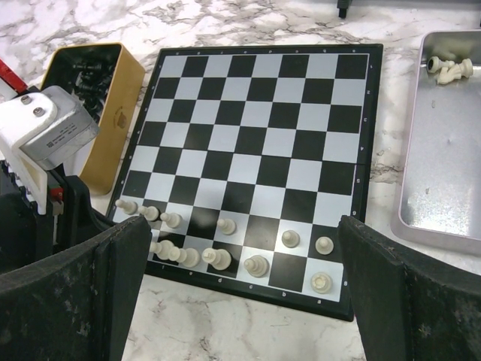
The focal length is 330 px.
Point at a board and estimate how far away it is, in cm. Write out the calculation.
Position in the image: (248, 153)
Edge pixels: (228, 293), (257, 46)
Apparent size = √((257 - 228)² + (293 - 46)²) = 249 px
Real size ≈ 28.2 cm
Depth = focal length · real size / apparent size = 330 · 28.2 / 249 = 37.4 cm
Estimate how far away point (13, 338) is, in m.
0.067
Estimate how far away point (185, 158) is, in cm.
36.9
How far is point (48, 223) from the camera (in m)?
0.220
